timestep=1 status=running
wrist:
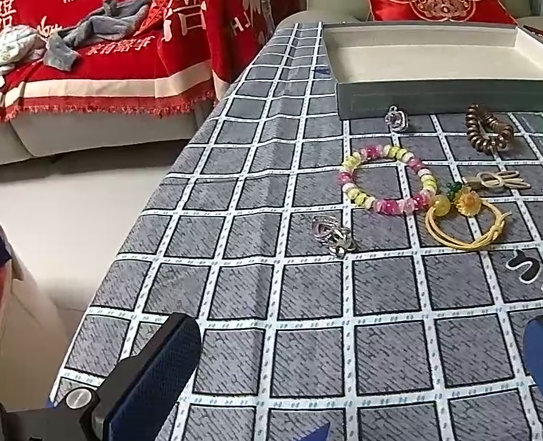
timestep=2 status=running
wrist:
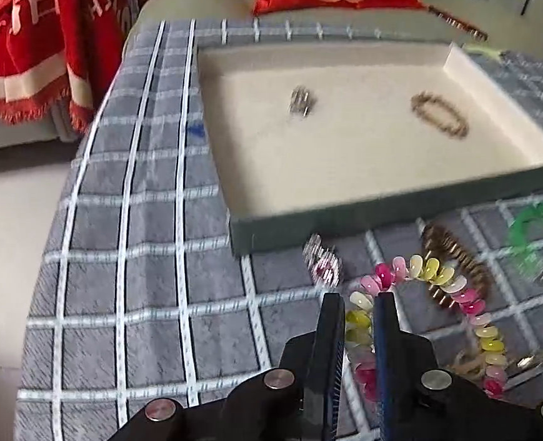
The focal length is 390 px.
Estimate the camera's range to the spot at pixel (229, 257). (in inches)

9.0 inches

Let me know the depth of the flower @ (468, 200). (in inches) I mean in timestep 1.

8.6 inches

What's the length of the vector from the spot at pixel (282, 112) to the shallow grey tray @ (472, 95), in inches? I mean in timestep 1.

7.0 inches

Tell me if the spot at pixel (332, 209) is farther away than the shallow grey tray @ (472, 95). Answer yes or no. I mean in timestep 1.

No

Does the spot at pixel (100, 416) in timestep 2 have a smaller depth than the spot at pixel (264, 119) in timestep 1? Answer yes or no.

Yes

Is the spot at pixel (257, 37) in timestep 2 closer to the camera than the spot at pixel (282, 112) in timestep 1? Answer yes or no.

No

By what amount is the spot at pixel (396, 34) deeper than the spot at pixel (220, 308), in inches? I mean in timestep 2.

9.5 inches

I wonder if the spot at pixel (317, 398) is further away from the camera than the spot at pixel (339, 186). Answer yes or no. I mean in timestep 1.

No

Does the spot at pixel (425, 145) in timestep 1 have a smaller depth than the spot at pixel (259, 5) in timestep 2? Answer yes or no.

Yes

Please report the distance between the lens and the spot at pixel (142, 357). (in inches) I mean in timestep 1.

3.5 inches

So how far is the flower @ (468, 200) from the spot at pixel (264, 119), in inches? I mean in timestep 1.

8.2 inches

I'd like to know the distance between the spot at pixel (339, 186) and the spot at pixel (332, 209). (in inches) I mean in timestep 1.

0.9 inches

